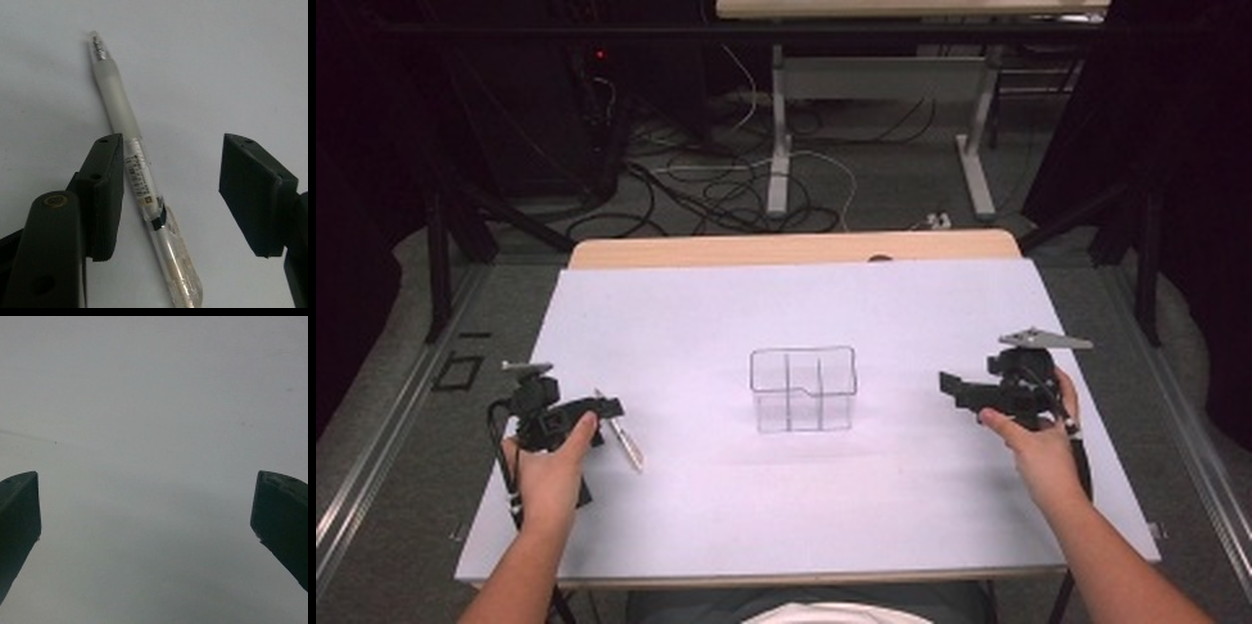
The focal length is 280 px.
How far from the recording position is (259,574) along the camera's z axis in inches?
6.02

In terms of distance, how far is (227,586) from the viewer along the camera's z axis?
0.494 ft

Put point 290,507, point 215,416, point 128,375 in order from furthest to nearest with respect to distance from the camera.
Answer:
point 128,375, point 215,416, point 290,507

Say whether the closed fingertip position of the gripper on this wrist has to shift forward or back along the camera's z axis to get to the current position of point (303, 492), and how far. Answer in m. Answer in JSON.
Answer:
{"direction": "back", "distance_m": 0.029}

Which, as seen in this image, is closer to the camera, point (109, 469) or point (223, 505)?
point (223, 505)

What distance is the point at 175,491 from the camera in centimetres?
18.5

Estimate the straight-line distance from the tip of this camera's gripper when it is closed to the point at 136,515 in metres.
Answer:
0.07

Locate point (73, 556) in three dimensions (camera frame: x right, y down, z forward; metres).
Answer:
(-0.049, 0.052, 0.164)

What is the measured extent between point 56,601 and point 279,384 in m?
0.22

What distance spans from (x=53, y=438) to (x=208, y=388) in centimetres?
13.5

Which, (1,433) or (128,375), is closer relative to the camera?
(1,433)

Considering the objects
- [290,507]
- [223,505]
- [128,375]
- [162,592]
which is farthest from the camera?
[128,375]

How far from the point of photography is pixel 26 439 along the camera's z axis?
0.22 metres

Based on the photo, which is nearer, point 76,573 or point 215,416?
point 76,573

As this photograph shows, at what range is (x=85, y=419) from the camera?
0.23 meters

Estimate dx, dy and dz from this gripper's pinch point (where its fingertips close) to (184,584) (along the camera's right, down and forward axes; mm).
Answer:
(21, 55, 39)

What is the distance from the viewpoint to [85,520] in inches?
6.98

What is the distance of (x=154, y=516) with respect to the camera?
0.18m

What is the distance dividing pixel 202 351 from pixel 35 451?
0.586 feet

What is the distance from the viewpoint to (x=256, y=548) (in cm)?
16.1

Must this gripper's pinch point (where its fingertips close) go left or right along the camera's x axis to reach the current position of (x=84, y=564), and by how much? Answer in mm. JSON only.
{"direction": "left", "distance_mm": 36}

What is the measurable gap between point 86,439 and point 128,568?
10.7 centimetres

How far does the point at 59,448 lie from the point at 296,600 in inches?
7.06

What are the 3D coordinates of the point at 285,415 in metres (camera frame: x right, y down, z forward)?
(0.094, -0.040, 0.214)

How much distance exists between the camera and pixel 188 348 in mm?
274

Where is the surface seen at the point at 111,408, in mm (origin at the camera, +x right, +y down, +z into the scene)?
(-37, -52, 235)

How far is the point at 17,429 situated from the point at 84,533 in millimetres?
122
